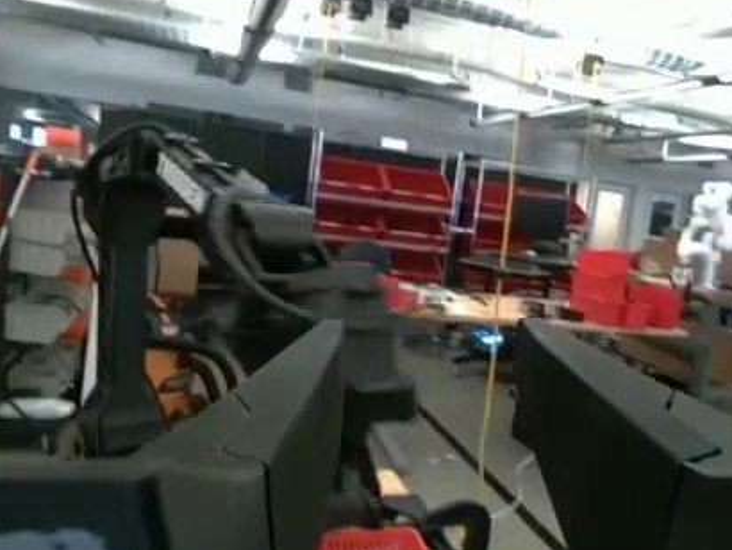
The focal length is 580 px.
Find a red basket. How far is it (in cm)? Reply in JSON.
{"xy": [418, 186], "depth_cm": 464.5}
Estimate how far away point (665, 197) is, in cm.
508.1
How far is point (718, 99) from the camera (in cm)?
498.7
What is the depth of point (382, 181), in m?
4.589
